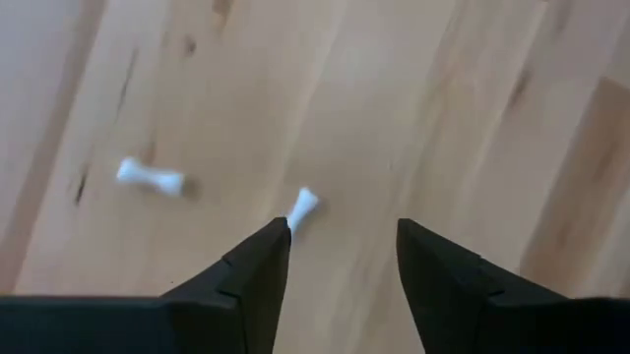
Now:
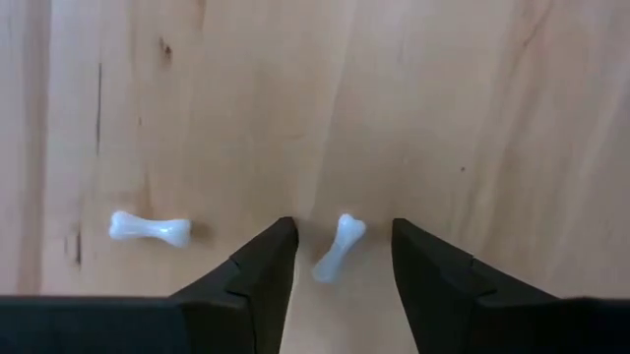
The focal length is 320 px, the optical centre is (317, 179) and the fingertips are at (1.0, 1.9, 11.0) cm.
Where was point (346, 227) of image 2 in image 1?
[305, 199]
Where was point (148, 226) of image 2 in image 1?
[149, 176]
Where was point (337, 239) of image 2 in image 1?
[297, 207]
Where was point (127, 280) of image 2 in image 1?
[119, 222]
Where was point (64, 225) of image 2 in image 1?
[74, 165]
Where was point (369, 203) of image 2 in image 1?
[322, 181]
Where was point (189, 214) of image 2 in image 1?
[183, 171]
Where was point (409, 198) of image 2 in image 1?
[351, 182]
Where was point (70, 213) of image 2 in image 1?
[82, 156]
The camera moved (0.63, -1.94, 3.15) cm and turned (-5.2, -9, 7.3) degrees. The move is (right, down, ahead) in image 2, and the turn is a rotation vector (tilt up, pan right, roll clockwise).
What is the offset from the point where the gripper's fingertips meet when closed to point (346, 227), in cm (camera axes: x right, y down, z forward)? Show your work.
Match in image 1: (305, 199)
Lens distortion: small
Without the rotation = (305, 199) rotated by (5.2, 9, -7.3) degrees = (356, 168)
Parallax in y = 168 − 227 = -59 px
Pixels from centre = 168 − 179 = -11 px
Depth = (focal length × move down − pixels from centre × move ahead) ÷ parallax = (320 × (-1.94) − (-11) × 3.15) ÷ (-59) = (-620.8 − (-34.65)) ÷ (-59) = -586.15 ÷ (-59) = 9.9 cm
Right of the camera = (x − centre x) × depth ÷ focal length = (346 − 317) × 9.9 ÷ 320 = 0.9 cm
Down from the camera = (y − centre y) × depth ÷ focal length = (227 − 179) × 9.9 ÷ 320 = 1.5 cm
From the fingertips = (right, down, depth) − fingertips = (0.9, 1.5, 9.9) − (1.0, 1.9, 11.0) = (-0.1, -0.4, -1.1) cm
Between the fingers? yes
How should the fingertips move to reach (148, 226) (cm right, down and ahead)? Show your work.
Match in image 1: (149, 176)
Lens distortion: small
Without the rotation = (149, 176) rotated by (5.2, 9, -7.3) degrees = (207, 165)
Parallax in y = 165 − 226 = -61 px
Pixels from centre = 165 − 179 = -14 px
Depth = (focal length × move down − pixels from centre × move ahead) ÷ parallax = (320 × (-1.94) − (-14) × 3.15) ÷ (-61) = (-620.8 − (-44.1)) ÷ (-61) = -576.7 ÷ (-61) = 9.5 cm
Right of the camera = (x − centre x) × depth ÷ focal length = (148 − 317) × 9.5 ÷ 320 = -5.0 cm
Down from the camera = (y − centre y) × depth ÷ focal length = (226 − 179) × 9.5 ÷ 320 = 1.4 cm
From the fingertips = (right, down, depth) − fingertips = (-5.0, 1.4, 9.5) − (1.0, 1.9, 11.0) = (-6.0, -0.5, -1.5) cm
Between the fingers? no
